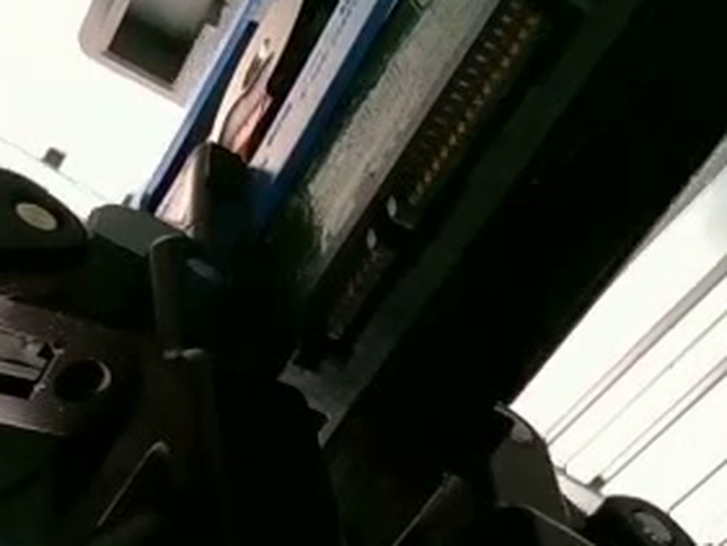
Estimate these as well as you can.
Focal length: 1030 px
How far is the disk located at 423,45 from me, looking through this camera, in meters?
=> 0.122 meters
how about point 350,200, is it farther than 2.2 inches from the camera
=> yes
